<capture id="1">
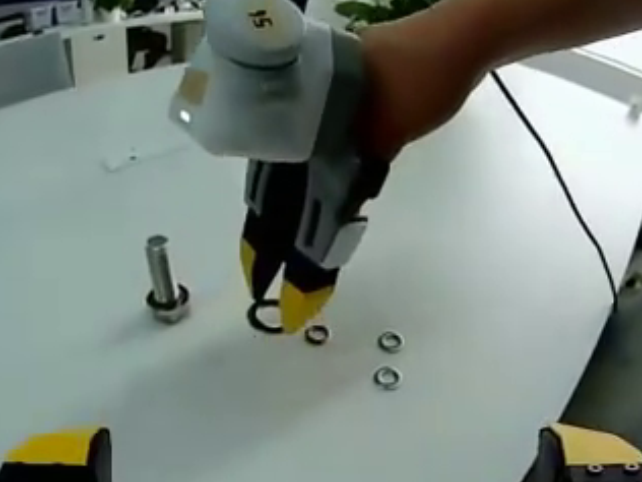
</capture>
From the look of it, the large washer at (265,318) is 32.4 centimeters from the camera.
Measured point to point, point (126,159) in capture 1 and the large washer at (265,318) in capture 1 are 37.0 centimeters apart.
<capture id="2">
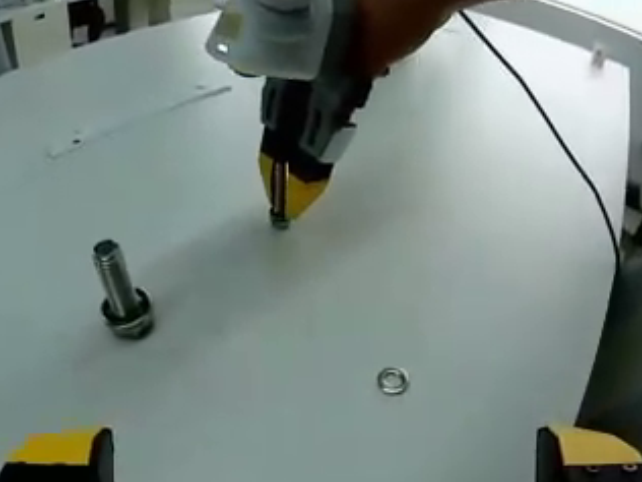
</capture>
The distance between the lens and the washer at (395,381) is 24.7 centimeters.
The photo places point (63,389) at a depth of 21.8 centimeters.
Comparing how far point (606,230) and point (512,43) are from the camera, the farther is point (512,43).
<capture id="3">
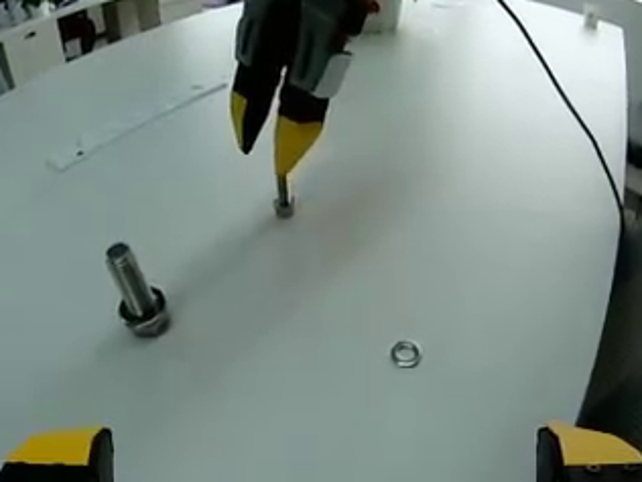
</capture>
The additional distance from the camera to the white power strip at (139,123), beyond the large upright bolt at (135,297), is 28.4 centimeters.
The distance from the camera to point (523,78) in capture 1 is 143.7 centimeters.
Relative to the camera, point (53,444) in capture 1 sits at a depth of 8.3 centimeters.
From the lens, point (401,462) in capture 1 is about 22.9 centimeters away.
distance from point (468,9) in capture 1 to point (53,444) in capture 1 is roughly 23.7 centimeters
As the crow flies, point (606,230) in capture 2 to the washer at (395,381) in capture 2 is 32.1 centimeters.
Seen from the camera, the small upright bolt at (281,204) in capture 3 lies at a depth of 36.2 centimeters.
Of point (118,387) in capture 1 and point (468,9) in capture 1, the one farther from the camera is point (118,387) in capture 1.
